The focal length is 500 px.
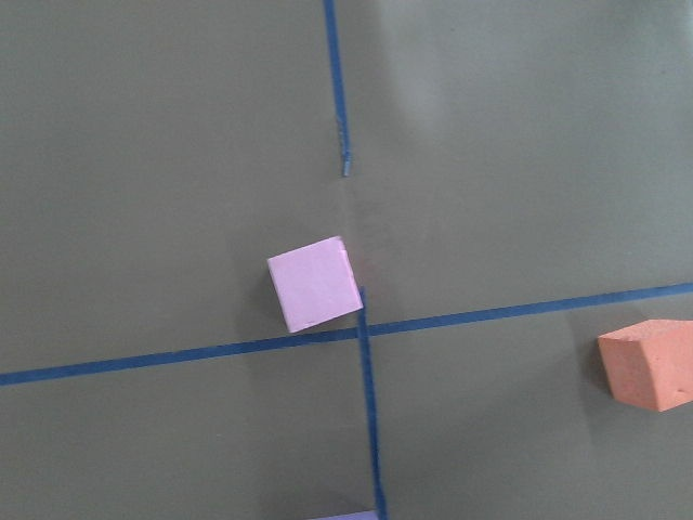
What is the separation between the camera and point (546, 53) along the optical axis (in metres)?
0.480

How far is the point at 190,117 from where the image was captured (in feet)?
1.451

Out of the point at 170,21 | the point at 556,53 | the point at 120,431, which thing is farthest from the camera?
the point at 556,53

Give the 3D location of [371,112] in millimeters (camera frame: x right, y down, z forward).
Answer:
(23, -137, 460)

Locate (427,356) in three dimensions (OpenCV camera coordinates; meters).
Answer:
(0.072, 0.085, 0.449)

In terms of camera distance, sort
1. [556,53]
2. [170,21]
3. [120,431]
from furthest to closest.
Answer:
[556,53]
[170,21]
[120,431]

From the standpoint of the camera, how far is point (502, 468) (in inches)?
17.65

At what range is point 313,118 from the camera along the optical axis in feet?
1.491

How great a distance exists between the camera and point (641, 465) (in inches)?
17.91

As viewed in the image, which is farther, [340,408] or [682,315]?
[682,315]

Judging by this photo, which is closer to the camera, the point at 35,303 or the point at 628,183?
the point at 35,303

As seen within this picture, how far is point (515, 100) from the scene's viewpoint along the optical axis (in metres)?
0.477

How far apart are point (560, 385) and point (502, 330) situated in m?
0.072

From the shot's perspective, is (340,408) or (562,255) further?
(562,255)

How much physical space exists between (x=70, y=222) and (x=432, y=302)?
0.319 m

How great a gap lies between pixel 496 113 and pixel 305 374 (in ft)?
0.981

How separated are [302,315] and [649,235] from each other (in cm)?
34.9

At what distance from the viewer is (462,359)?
0.453 meters

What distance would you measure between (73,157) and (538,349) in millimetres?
444

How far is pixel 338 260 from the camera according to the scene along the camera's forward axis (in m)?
0.375

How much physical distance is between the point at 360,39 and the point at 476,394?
0.341 m

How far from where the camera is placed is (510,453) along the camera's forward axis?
450 mm

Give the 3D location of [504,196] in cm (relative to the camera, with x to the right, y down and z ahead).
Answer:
(14.7, -6.1, 47.0)
